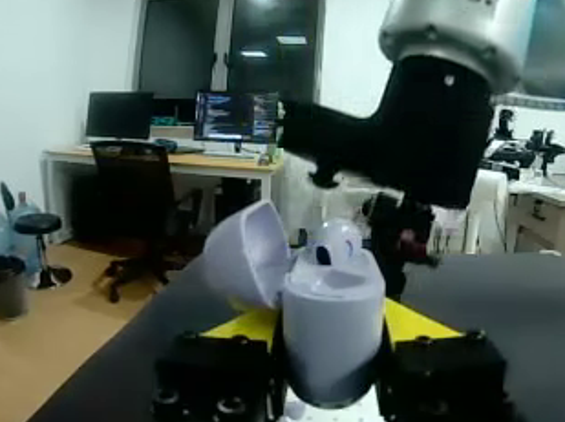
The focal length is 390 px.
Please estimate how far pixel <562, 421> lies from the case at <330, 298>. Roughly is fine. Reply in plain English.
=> roughly 30 centimetres
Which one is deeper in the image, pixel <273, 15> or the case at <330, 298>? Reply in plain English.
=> Probably pixel <273, 15>.
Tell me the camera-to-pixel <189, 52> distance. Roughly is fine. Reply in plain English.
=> The camera is 303 centimetres from pixel <189, 52>.
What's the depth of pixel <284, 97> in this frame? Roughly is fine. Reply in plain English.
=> Maybe 296 centimetres.
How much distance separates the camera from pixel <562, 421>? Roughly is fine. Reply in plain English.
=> The camera is 22 centimetres from pixel <562, 421>.
